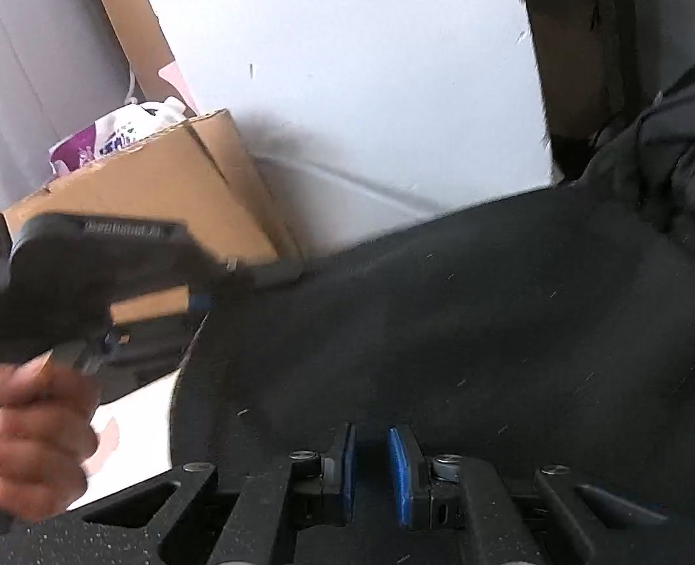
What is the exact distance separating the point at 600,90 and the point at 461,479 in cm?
54.9

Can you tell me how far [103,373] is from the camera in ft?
0.67

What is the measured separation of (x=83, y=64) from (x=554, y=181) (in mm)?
615

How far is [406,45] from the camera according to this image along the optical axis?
295mm

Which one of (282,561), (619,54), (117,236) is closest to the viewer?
(282,561)

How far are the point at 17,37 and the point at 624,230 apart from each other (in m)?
0.68

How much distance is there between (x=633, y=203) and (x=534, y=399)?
18.7cm

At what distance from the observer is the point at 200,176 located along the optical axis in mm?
321

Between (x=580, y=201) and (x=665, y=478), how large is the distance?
6.79 inches

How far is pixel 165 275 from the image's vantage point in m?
0.20

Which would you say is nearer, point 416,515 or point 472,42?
point 416,515

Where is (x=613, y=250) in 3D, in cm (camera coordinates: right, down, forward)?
(13.0, -1.8, 21.7)

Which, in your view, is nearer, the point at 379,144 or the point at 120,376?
the point at 120,376

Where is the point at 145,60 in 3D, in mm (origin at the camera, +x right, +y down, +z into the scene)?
(-255, -281, 534)

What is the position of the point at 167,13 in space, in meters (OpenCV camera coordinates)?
(-0.131, -0.195, 0.298)

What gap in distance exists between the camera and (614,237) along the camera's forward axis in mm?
225

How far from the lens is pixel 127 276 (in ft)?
0.64

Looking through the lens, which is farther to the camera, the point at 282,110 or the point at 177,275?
the point at 282,110

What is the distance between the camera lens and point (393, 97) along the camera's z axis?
0.32 m

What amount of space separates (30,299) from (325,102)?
0.23 meters

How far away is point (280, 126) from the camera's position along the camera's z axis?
34.6 cm

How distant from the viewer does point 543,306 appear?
0.644 ft

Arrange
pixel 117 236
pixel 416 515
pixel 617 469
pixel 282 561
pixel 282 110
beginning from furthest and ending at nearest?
pixel 282 110
pixel 117 236
pixel 617 469
pixel 416 515
pixel 282 561
